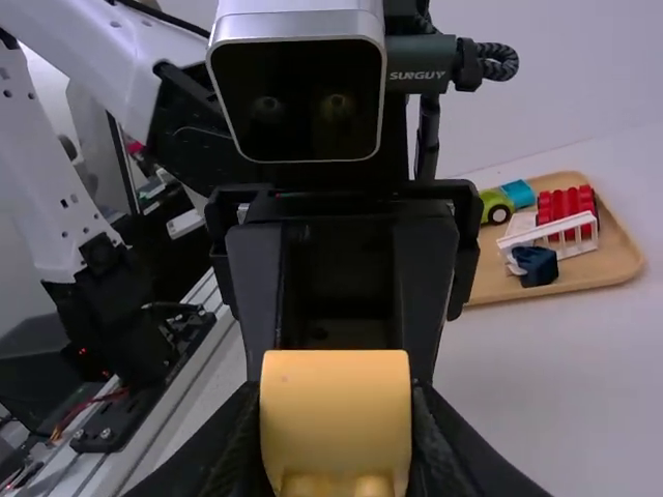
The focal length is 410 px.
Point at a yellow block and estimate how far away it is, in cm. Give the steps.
Pixel: (335, 406)
Edges: (260, 423), (410, 423)
Size in the image = 410 - 260 = 150 px
Real size: about 3.1 cm
Depth = focal length * real size / size in the image = 410 * 3.1 / 150 = 8.5 cm
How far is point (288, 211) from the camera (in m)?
0.139
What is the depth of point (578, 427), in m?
0.277
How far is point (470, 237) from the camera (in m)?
0.153
